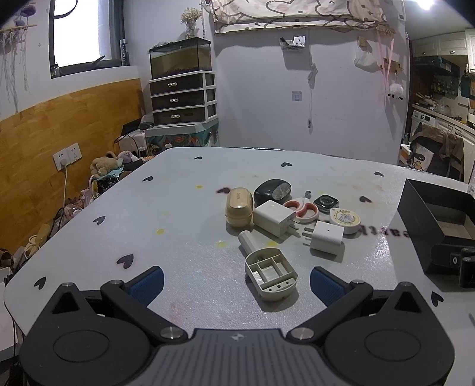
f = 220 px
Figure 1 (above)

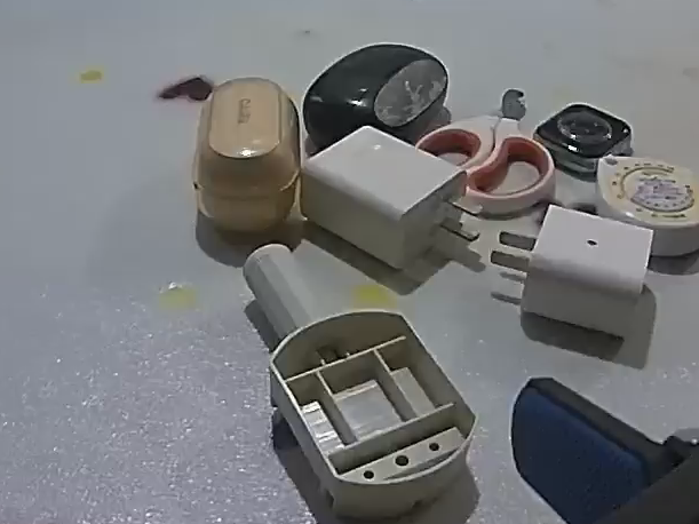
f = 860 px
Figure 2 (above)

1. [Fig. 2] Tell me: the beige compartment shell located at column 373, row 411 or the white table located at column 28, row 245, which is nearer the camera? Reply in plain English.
Pretty sure it's the beige compartment shell.
